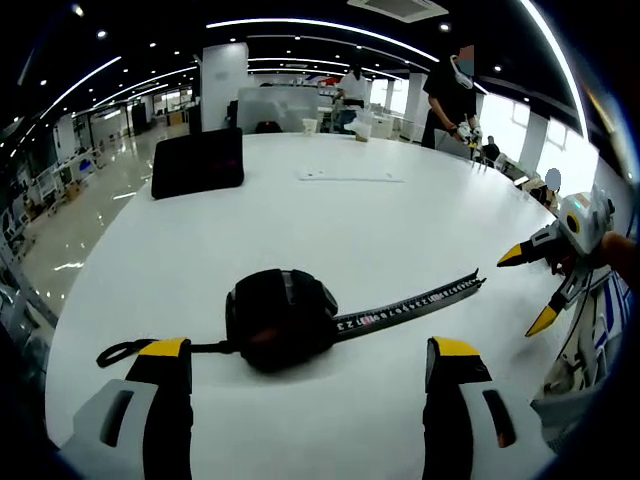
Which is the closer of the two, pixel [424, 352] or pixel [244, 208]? Pixel [424, 352]
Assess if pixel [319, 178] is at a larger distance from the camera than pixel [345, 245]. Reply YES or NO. YES
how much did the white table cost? can't tell from the photo
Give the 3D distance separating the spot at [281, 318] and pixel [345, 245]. 0.20 metres
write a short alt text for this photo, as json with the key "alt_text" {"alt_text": "a tape measure with its blade partly pulled out on a white table in a large office, seen between two gripper fingers"}
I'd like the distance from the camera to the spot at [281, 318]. 0.13 metres
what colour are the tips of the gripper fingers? yellow
